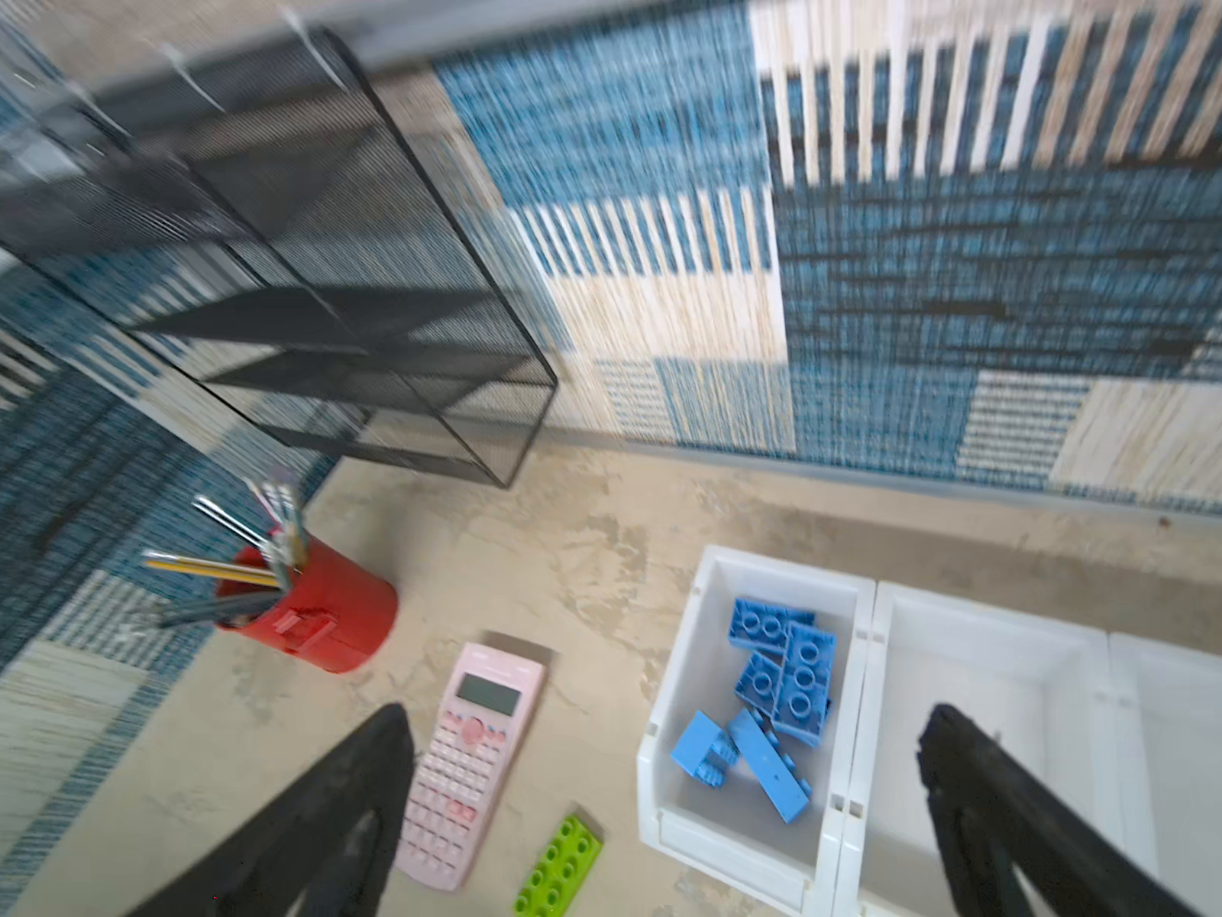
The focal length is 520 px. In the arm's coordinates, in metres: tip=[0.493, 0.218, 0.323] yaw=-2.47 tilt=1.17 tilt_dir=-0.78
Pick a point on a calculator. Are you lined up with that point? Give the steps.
Calculator: pixel (490, 692)
Going straight down, the gripper lands at: (794, 855)
Offset right in the picture ≈ -0.233 m
Offset up in the picture ≈ 0.109 m
Picture right, in the arm's axes = (cos(yaw), sin(yaw)) = (cos(-2.47), sin(-2.47)) = (-0.783, -0.622)
Picture up, in the arm's axes = (-sin(yaw), cos(yaw)) = (0.622, -0.783)
Move = offset right * picture right + offset up * picture up = -0.233 * (-0.783, -0.622) + 0.109 * (0.622, -0.783) = (0.250, 0.060) m
New position = tip + move = (0.493, 0.218) + (0.250, 0.060) = (0.743, 0.278) m
Distance to move = sqrt(0.250^2 + 0.060^2) = 0.257 m
Lined up (within 0.02 m)? 0.257 >= 0.02, so no
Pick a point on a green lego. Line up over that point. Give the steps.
Green lego: pixel (572, 851)
Going straight down, the gripper lands at: (794, 855)
Offset right in the picture ≈ -0.152 m
Offset up in the picture ≈ 0.005 m
Picture right, in the arm's axes = (cos(yaw), sin(yaw)) = (cos(-2.47), sin(-2.47)) = (-0.783, -0.622)
Picture up, in the arm's axes = (-sin(yaw), cos(yaw)) = (0.622, -0.783)
Move = offset right * picture right + offset up * picture up = -0.152 * (-0.783, -0.622) + 0.005 * (0.622, -0.783) = (0.122, 0.091) m
New position = tip + move = (0.493, 0.218) + (0.122, 0.091) = (0.615, 0.309) m
Distance to move = sqrt(0.122^2 + 0.091^2) = 0.152 m
Lined up before the move (within 0.02 m)? 0.152 >= 0.02, so no
